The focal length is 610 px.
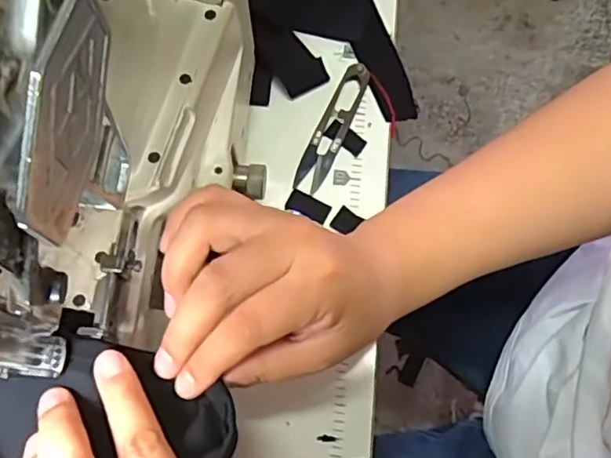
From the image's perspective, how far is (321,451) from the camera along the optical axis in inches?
14.72

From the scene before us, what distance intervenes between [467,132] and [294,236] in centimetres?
115.1

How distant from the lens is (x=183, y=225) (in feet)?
0.903

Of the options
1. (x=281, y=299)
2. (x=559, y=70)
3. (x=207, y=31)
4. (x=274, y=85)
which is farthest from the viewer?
(x=559, y=70)

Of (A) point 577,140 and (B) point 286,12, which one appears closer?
(A) point 577,140

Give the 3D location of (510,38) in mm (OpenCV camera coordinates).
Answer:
(500, -466, 1499)

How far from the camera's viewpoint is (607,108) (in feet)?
1.146

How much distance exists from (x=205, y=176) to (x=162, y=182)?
0.044 m

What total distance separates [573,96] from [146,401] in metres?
0.299

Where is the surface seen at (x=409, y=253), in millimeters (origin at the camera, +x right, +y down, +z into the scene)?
(54, 13, 323)

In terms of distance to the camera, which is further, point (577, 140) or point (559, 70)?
point (559, 70)

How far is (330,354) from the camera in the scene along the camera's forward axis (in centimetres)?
29.4

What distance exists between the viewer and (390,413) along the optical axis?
1.124 meters

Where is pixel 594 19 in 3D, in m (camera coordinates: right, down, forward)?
(0.704, -0.510, 1.493)

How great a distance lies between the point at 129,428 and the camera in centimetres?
25.1

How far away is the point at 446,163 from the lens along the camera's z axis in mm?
1312

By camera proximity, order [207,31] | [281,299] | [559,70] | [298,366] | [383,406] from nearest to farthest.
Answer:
[281,299], [298,366], [207,31], [383,406], [559,70]

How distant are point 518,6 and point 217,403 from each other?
1.534m

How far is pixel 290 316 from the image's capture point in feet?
0.868

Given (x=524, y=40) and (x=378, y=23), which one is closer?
(x=378, y=23)

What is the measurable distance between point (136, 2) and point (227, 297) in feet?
0.538

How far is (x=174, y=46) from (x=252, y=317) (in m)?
0.148

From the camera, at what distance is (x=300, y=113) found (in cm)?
44.4
